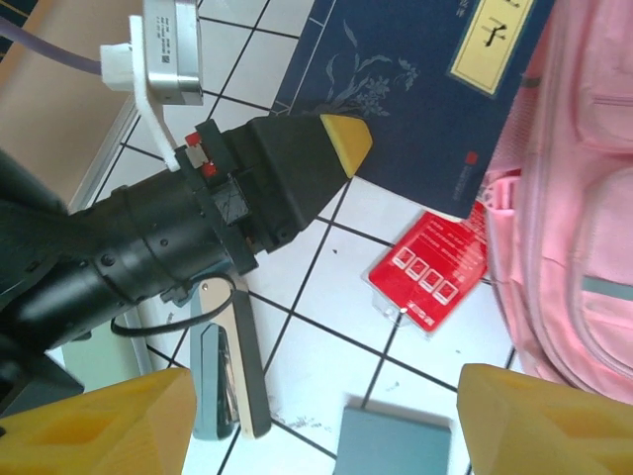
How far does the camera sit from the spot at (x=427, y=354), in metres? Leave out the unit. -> 0.35
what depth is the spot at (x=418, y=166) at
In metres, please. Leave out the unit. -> 0.23
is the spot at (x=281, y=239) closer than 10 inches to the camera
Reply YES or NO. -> YES.
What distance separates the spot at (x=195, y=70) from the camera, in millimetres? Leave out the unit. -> 181
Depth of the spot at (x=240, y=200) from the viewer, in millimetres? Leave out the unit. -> 168
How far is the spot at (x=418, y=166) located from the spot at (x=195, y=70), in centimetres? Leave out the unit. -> 13
